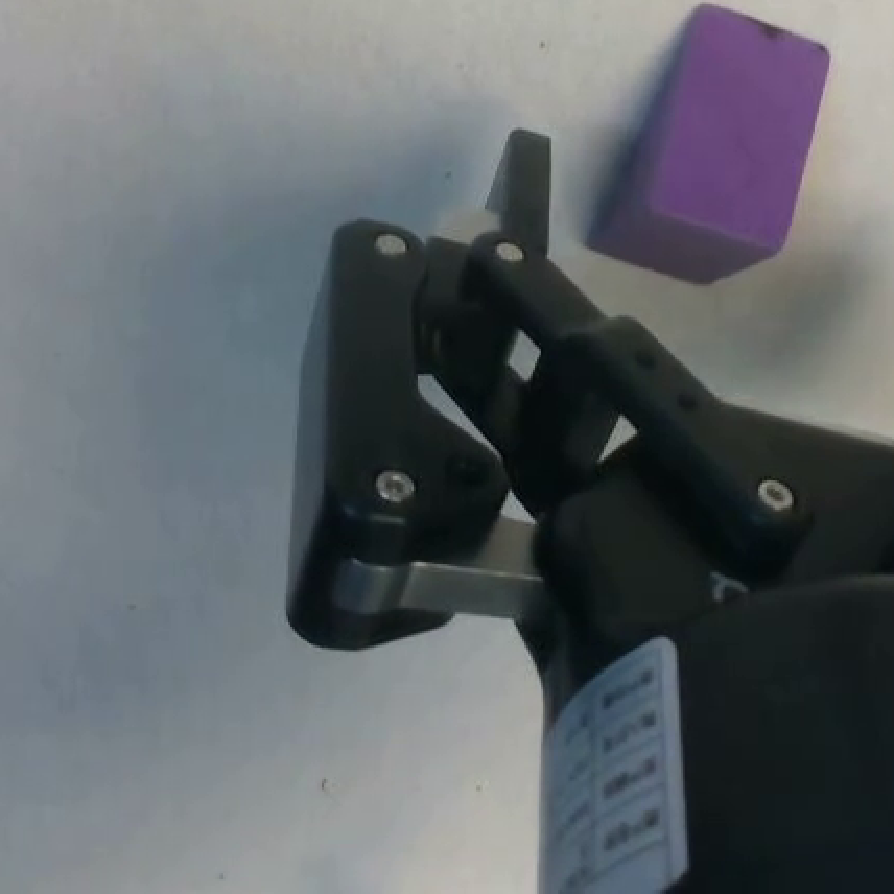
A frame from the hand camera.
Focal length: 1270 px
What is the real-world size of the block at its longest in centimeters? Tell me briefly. 5.6cm end to end.
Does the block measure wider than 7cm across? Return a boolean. False
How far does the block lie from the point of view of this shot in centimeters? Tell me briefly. About 24.0cm.
